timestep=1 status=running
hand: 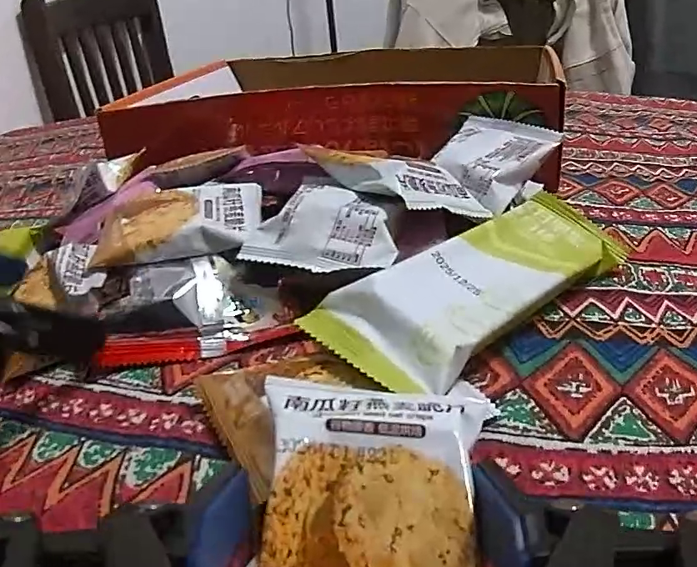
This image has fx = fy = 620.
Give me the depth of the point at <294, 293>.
25.8 centimetres
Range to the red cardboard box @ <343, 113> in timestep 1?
37.8 centimetres
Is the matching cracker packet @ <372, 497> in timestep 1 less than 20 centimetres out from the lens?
Yes
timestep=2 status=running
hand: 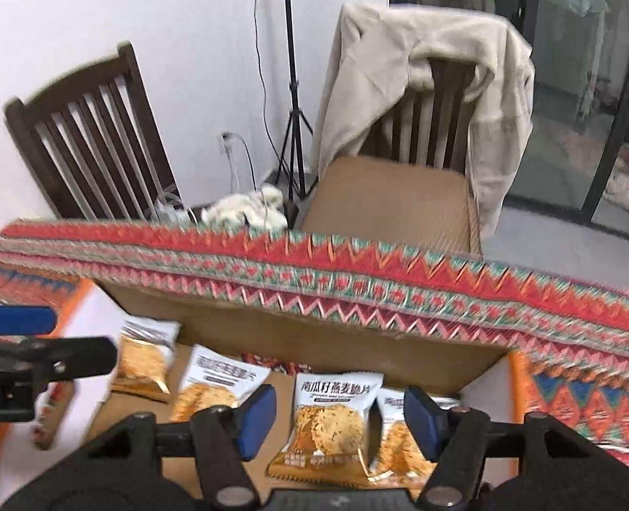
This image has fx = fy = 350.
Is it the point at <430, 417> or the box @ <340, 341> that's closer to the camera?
The point at <430, 417>
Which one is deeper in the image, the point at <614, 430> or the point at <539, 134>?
The point at <539, 134>
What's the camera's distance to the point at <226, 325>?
24.7 centimetres
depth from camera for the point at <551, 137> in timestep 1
32.1 centimetres
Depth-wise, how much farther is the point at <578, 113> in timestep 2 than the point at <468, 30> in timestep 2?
62.8 centimetres
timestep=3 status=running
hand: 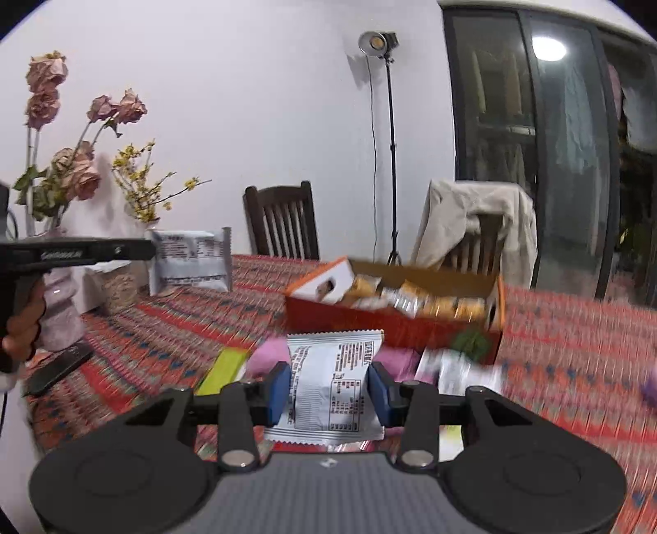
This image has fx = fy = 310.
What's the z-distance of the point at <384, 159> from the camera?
175.7 centimetres
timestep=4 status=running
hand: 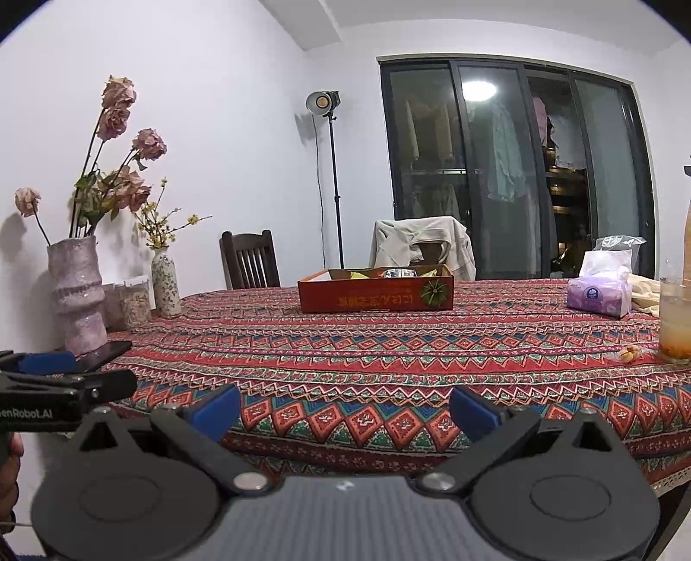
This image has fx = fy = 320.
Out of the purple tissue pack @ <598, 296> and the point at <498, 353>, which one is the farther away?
The purple tissue pack @ <598, 296>
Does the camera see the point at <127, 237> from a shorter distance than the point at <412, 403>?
No
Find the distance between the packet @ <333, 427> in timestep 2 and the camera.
20.7 centimetres
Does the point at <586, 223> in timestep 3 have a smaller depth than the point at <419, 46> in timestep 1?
No
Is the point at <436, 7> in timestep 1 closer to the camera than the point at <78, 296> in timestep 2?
No
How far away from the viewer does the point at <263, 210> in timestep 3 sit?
109.3 centimetres
